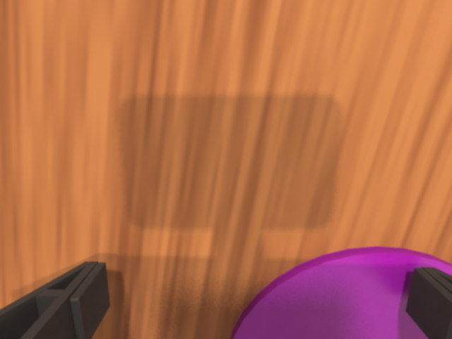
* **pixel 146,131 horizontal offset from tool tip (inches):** 1.3 left
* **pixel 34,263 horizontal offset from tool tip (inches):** 3.0 left
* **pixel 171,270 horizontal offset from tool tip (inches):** 1.1 left
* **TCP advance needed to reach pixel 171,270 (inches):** 0.3
